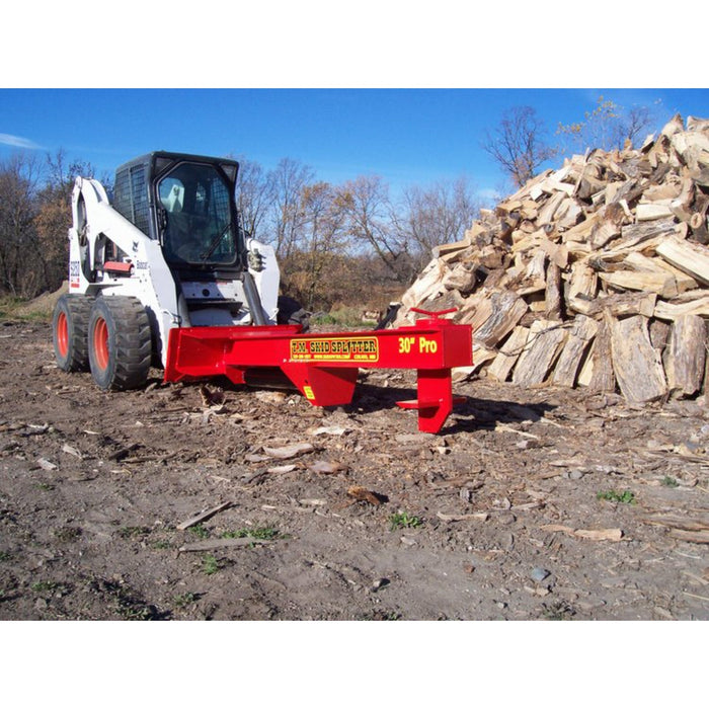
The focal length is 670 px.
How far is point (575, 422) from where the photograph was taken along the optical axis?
6.63 meters

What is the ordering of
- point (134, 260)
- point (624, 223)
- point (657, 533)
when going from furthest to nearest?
1. point (624, 223)
2. point (134, 260)
3. point (657, 533)

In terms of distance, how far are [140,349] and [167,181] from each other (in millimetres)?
2058

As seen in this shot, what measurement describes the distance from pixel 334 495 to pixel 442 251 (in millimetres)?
8089

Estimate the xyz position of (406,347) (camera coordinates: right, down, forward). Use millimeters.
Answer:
(420, -53, 5395)

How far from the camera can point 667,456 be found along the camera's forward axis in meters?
5.57

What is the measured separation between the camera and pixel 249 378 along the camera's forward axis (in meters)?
7.50

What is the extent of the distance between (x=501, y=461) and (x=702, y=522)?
159cm

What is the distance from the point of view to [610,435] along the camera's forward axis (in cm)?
623

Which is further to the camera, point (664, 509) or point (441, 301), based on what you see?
point (441, 301)

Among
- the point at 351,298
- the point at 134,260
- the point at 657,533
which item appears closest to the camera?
the point at 657,533

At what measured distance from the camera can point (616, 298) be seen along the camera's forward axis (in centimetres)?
816

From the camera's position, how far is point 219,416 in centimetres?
673

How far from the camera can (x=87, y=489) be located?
183 inches

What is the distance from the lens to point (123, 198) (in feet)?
27.6

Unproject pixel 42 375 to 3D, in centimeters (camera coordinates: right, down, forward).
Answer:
(-430, 29, 921)

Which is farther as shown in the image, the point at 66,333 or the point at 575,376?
the point at 66,333

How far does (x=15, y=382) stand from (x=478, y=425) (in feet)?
19.5

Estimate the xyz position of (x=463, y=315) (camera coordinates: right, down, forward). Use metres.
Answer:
(1.60, -0.57, 9.83)

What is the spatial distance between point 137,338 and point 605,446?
15.8 ft

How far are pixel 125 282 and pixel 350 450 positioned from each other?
4.07 m

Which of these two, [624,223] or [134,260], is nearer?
[134,260]

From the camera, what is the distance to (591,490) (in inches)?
188
